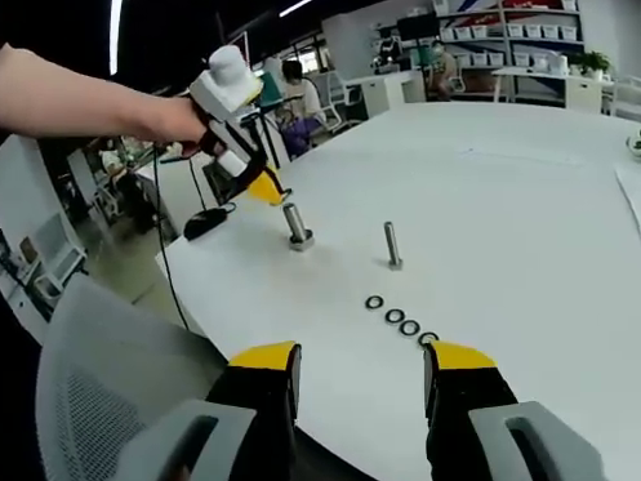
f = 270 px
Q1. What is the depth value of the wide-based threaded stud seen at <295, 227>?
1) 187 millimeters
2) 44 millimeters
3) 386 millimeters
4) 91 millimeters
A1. 3)

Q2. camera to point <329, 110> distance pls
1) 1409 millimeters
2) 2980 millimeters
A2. 2)

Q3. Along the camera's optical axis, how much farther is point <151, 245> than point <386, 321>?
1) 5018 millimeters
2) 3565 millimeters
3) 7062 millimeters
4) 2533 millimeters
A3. 4)

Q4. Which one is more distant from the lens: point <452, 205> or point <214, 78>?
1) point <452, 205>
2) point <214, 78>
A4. 1)

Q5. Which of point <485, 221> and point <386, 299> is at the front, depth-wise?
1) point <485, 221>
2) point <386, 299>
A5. 2)

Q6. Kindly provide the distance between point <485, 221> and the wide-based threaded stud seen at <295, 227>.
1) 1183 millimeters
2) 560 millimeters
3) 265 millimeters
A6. 3)

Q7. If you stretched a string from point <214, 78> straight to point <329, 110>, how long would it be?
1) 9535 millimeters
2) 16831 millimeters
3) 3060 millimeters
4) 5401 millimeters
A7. 3)

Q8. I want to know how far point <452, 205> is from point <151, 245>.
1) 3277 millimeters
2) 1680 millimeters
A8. 1)

